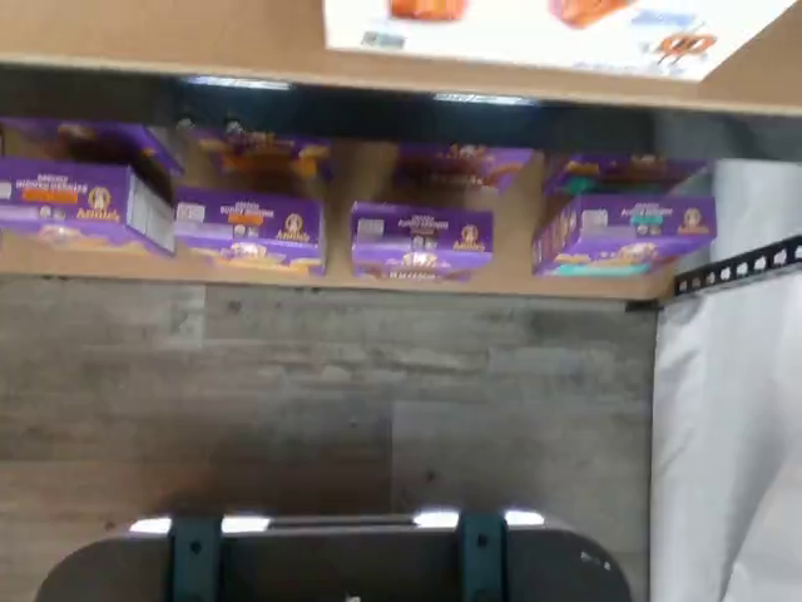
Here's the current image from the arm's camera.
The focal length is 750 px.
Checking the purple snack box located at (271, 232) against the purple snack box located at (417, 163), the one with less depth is the purple snack box located at (271, 232).
